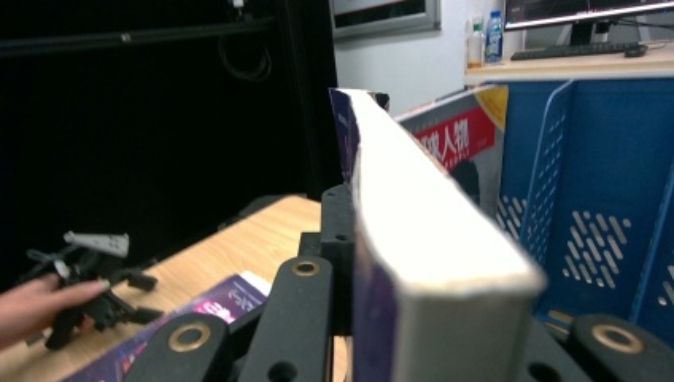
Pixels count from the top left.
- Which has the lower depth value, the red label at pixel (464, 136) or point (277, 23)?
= red label at pixel (464, 136)
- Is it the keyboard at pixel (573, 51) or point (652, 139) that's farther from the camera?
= keyboard at pixel (573, 51)
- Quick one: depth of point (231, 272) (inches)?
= 23.2
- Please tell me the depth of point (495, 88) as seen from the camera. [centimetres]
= 35.7
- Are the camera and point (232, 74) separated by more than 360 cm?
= Nope
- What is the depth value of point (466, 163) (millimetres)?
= 345
